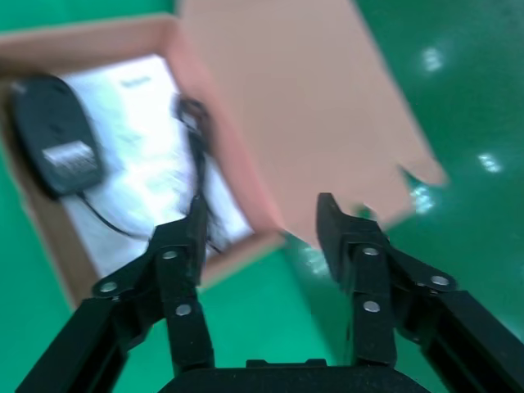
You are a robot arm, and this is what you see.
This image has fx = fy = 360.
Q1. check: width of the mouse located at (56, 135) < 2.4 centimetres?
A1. No.

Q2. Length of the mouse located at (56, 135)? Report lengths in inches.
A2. 4.1

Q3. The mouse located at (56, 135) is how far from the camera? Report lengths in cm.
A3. 29.2

